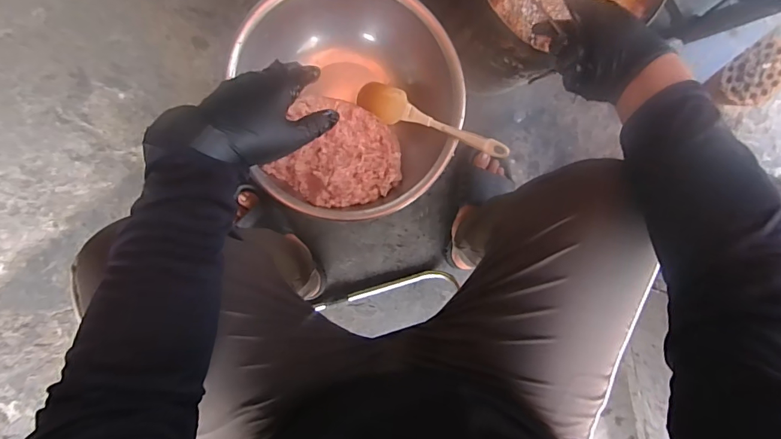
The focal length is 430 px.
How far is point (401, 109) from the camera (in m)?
0.580
